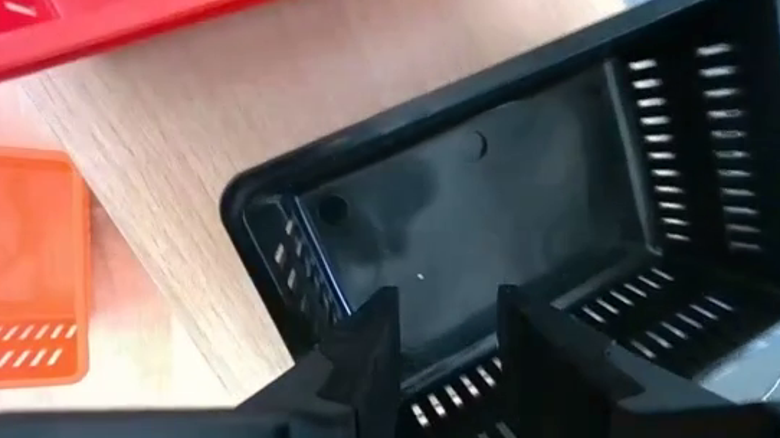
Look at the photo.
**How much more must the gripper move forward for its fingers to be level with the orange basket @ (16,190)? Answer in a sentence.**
To be level with the orange basket @ (16,190), the gripper must still advance 14.3 cm.

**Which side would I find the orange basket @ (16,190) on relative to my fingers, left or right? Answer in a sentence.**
Relative to the gripper, the orange basket @ (16,190) is on the left.

